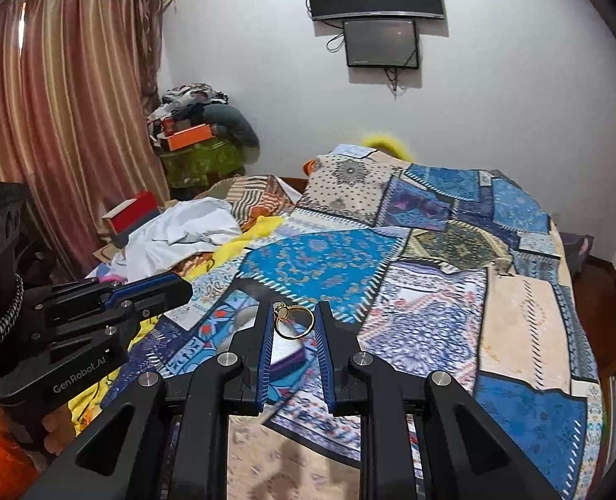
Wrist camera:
1. Find the depth of the surface at (430, 155).
The range from the camera to the surface at (430, 155) is 1.312 m.
2. I need to know: is the surface at (184, 325) nearer the camera than the surface at (228, 137) is? Write 1 for yes and 0 for no.
1
3. Estimate depth: the surface at (87, 255).
The image puts the surface at (87, 255) at a depth of 1.226 m.
4. The surface at (85, 215) vs the surface at (353, 405): is the first one farther from the camera? Write 1 for yes and 0 for no.
1
5. Tell me how far into the scene the surface at (483, 136) sits, measured from the camera.
The distance between the lens and the surface at (483, 136) is 1.093 m.
